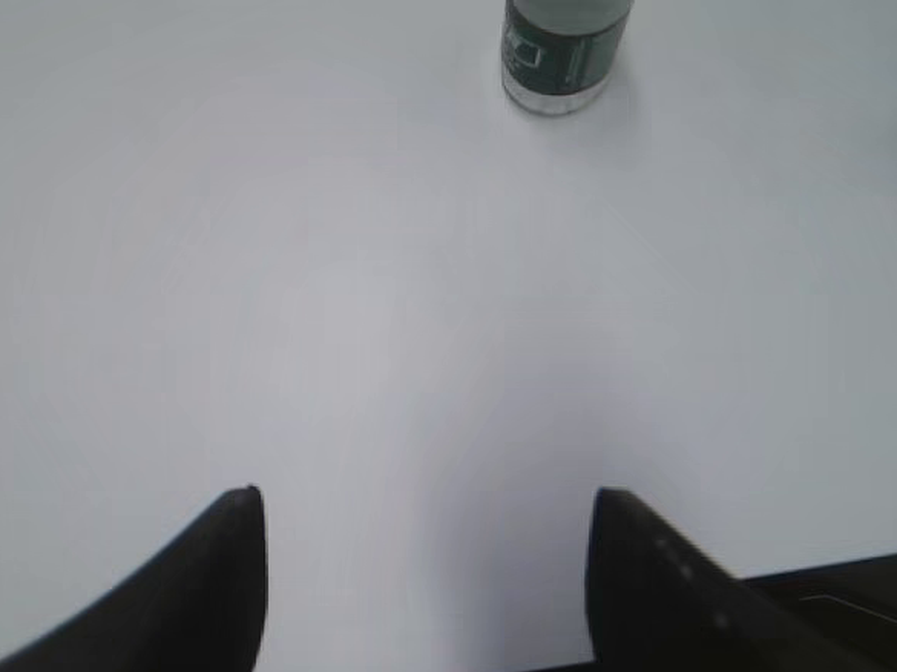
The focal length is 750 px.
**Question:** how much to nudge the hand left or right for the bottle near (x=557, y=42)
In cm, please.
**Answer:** right: 6.4 centimetres

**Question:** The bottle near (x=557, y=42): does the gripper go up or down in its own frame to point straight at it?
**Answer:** up

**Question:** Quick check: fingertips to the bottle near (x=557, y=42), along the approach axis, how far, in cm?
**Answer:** 26.8 centimetres

